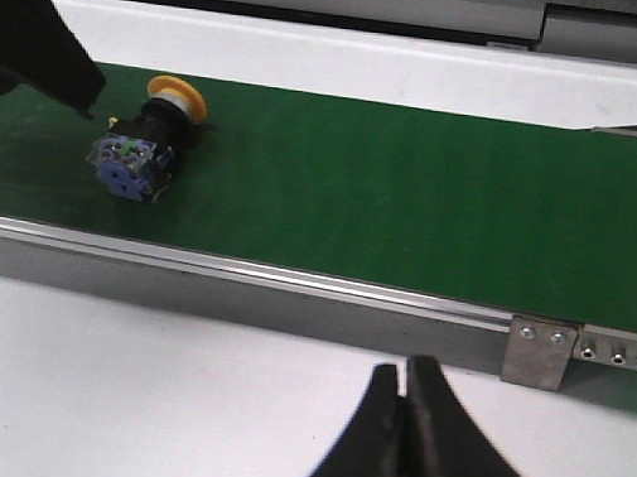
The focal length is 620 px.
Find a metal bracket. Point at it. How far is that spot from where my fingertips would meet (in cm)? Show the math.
Where the fingertips would meet: at (415, 409), depth ≈ 11.7 cm
Metal bracket: at (543, 342), depth ≈ 32.2 cm
Ahead = object depth - fingertip depth = 32.2 - 11.7 = 20.5 cm
Right of the fingertips ≈ 7.1 cm
Down from the fingertips ≈ 2.2 cm
Distance = sqrt(ahead^2 + right^2 + down^2) = sqrt(20.5^2 + 7.1^2 + 2.2^2) = 21.8 cm
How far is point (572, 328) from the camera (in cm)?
31.1
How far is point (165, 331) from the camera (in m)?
0.387
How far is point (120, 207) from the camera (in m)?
0.360
